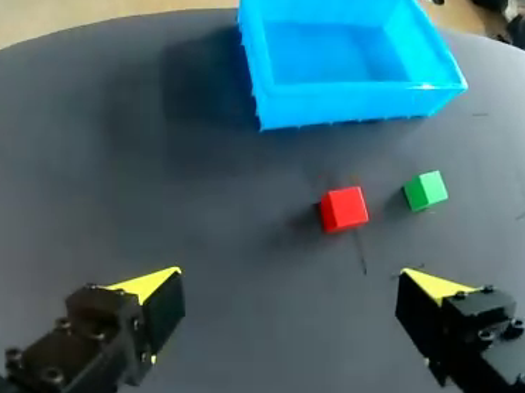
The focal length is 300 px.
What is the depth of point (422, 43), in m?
0.323
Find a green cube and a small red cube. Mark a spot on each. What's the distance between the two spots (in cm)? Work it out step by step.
Green cube: at (425, 190), depth ≈ 26.1 cm
Small red cube: at (343, 208), depth ≈ 23.7 cm
Offset across the image ≈ 8.6 cm
Depth offset = 26.1 - 23.7 = 2.4 cm
Straight-line distance = √(offset across the image² + depth offset²) = √(8.6² + 2.4²) = 8.9 cm
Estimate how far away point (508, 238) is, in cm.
29.9
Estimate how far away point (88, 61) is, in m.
0.273
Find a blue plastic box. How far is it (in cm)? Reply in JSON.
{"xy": [340, 51], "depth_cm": 34.3}
